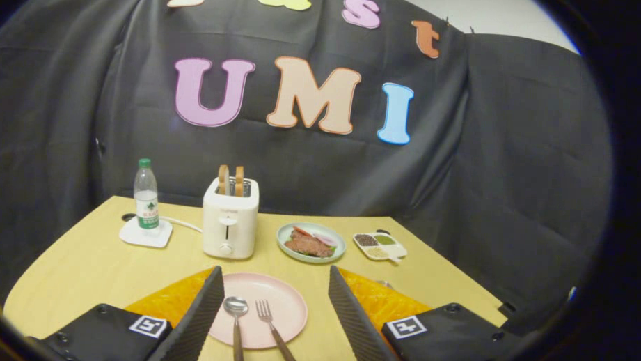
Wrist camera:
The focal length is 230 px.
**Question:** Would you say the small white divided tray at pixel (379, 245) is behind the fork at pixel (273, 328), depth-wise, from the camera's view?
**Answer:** yes

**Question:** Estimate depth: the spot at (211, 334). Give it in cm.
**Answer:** 24.3cm

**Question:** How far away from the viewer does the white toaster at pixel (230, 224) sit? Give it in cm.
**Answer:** 41.5cm

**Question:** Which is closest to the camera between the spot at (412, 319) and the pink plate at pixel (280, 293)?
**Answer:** the spot at (412, 319)

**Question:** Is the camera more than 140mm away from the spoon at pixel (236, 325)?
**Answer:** yes

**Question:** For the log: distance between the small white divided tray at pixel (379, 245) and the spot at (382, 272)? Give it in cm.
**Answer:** 12.9cm

